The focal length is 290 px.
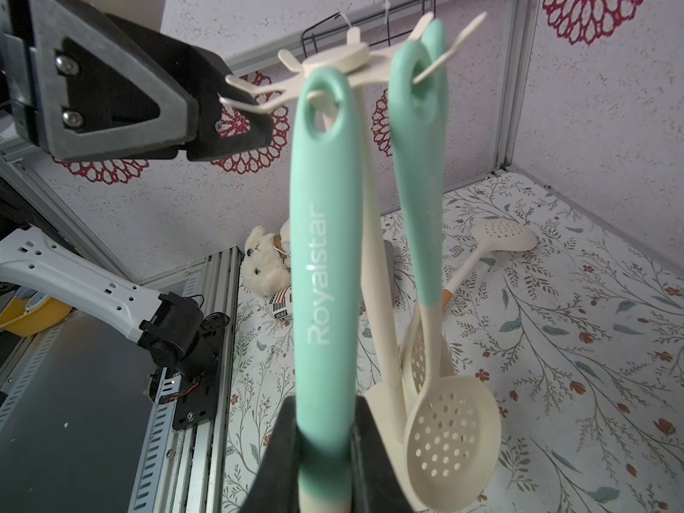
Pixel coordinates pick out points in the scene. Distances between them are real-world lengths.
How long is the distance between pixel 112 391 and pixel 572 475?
28.33 inches

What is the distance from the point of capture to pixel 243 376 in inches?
19.49

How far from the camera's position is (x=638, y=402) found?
14.26 inches

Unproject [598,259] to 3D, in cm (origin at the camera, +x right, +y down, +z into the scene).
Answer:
(42.4, 0.4, 50.4)

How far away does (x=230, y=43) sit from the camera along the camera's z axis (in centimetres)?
50.2

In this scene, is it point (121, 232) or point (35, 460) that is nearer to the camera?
point (35, 460)

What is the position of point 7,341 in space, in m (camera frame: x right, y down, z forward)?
(-0.886, 0.211, 0.704)

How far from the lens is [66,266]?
36.1 centimetres

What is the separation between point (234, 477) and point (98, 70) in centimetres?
45.6

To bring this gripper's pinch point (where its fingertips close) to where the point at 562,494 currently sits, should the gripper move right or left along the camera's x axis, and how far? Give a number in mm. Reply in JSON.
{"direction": "right", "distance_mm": 236}

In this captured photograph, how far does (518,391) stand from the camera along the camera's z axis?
39.5 centimetres

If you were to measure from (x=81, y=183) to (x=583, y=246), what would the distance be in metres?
0.990

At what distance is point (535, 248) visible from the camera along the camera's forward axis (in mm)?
548

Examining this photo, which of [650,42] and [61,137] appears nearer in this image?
[61,137]

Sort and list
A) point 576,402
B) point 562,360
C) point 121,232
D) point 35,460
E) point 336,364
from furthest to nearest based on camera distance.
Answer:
point 121,232 > point 35,460 > point 562,360 > point 576,402 > point 336,364

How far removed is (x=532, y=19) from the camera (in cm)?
57.7

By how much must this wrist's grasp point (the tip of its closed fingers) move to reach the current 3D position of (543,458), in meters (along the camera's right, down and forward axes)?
(0.232, 0.165, 0.248)

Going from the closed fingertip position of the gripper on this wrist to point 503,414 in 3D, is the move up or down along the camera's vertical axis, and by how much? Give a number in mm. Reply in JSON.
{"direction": "down", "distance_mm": 138}

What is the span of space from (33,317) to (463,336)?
97.0cm

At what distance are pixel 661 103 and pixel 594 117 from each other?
0.097 m

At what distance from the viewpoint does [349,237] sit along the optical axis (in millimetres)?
63

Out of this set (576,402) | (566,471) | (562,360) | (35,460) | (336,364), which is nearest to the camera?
(336,364)

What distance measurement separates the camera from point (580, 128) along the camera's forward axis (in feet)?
1.858

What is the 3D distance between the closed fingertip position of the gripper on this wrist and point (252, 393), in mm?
433

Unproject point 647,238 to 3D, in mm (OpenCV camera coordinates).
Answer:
(513, -28, 515)

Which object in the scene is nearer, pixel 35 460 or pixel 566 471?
pixel 566 471

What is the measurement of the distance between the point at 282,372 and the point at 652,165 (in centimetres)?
66.8
